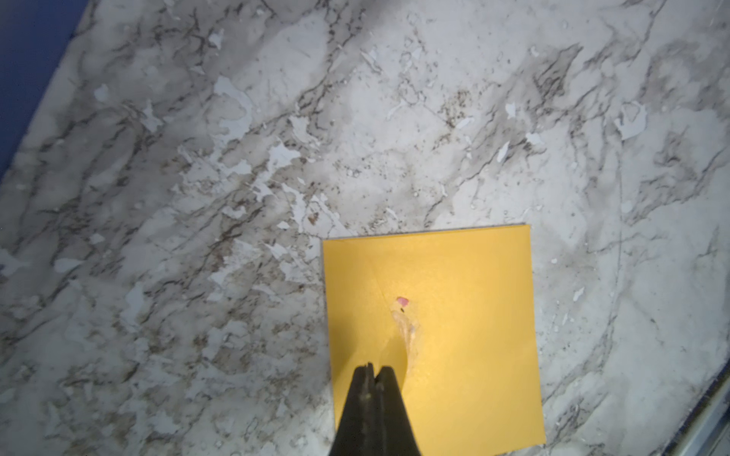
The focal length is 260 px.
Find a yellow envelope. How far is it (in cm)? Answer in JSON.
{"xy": [473, 277], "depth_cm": 13.2}
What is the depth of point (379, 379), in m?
0.089
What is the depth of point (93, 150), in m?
0.102
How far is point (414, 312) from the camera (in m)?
0.125
